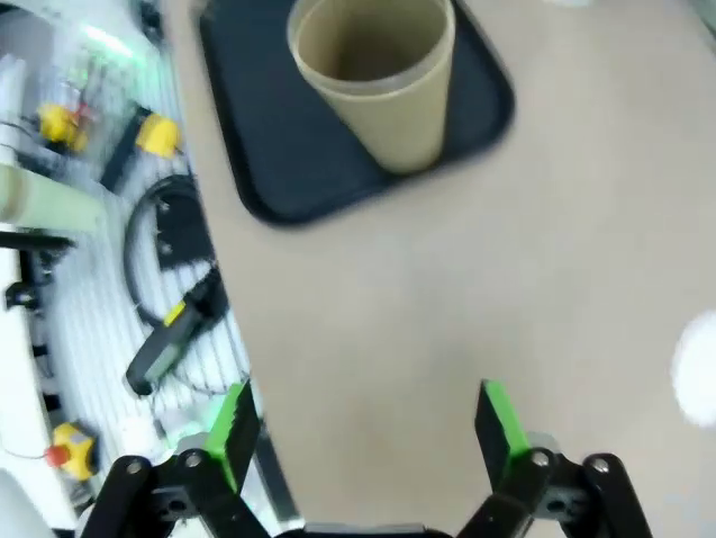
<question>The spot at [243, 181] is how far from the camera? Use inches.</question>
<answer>About 14.3 inches.</answer>
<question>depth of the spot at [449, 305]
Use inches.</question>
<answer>About 12.9 inches.</answer>
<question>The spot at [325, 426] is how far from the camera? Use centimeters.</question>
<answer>About 34.4 centimeters.</answer>
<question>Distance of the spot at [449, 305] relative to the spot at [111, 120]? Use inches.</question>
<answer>About 25.9 inches.</answer>
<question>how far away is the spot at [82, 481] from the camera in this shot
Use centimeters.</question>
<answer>About 54.2 centimeters.</answer>
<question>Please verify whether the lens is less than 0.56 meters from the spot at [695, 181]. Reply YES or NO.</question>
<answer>YES.</answer>
